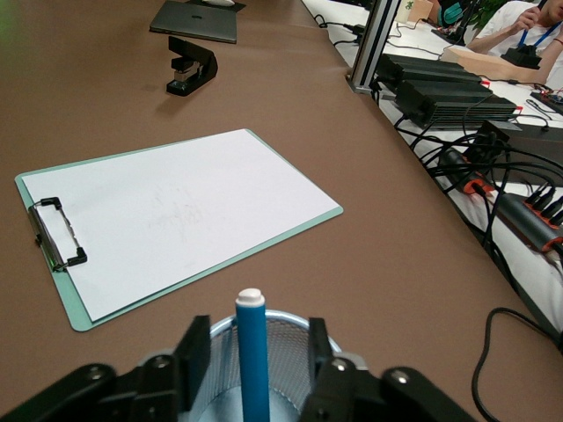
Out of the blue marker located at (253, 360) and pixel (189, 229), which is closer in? The blue marker located at (253, 360).
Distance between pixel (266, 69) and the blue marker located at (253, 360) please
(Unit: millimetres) Approx. 732 mm.
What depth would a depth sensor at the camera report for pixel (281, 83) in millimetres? Approx. 726 mm.
